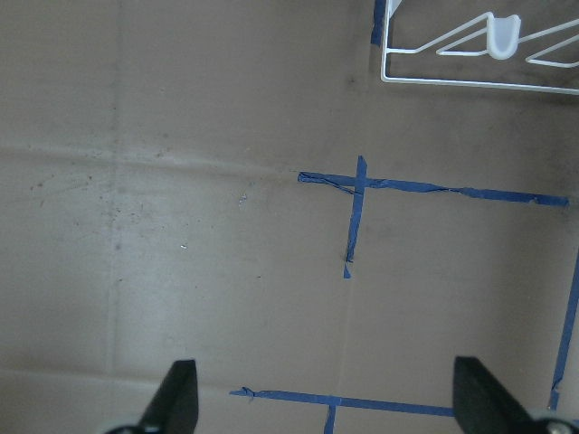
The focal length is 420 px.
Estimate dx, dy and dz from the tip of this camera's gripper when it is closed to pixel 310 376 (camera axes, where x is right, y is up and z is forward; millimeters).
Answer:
(9, -118, 302)

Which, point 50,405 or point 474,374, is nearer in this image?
point 474,374

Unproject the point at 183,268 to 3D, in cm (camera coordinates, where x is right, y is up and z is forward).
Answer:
(-11.5, -5.5, 44.8)

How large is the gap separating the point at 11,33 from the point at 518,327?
0.607 metres

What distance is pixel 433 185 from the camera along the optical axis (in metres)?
0.432

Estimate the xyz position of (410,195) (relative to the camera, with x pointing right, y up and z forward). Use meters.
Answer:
(0.122, 0.022, 0.434)

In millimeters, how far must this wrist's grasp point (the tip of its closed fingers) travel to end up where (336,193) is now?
289

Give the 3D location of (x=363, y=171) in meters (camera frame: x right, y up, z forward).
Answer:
(0.074, 0.047, 0.431)

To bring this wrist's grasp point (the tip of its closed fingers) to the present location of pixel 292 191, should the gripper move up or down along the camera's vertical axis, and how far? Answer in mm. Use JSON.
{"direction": "up", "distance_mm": 84}

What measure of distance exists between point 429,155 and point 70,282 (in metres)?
0.401

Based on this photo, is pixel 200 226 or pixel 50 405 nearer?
pixel 200 226

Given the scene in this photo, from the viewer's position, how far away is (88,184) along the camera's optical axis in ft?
1.436

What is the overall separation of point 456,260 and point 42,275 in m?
0.442

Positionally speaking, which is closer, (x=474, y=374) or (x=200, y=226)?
(x=474, y=374)

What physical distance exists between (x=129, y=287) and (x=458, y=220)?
0.354m

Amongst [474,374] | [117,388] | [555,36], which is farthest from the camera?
[117,388]

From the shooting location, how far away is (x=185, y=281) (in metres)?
0.450

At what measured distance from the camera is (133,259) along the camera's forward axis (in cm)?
44.7

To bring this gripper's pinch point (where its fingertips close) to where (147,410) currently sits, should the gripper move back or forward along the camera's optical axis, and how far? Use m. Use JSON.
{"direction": "back", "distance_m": 0.046}

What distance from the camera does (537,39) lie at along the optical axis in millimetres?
411

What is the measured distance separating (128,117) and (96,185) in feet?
0.261

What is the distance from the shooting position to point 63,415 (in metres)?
0.473

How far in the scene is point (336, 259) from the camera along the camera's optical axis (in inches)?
17.49

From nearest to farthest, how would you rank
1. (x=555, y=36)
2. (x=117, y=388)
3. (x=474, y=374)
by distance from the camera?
(x=474, y=374) → (x=555, y=36) → (x=117, y=388)

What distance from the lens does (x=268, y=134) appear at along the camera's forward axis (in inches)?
16.86

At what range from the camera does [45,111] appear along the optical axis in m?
0.428

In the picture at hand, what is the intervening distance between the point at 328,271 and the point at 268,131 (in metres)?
0.159
